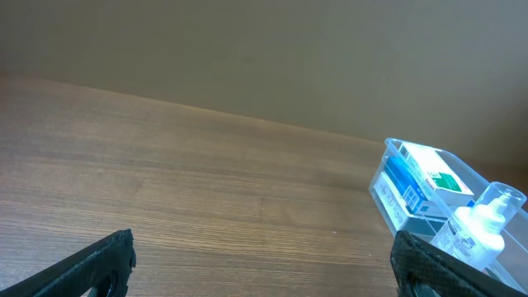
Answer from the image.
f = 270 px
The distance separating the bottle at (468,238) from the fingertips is 291 millimetres.
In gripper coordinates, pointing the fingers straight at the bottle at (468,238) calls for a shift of 216 millimetres right and 135 millimetres down.
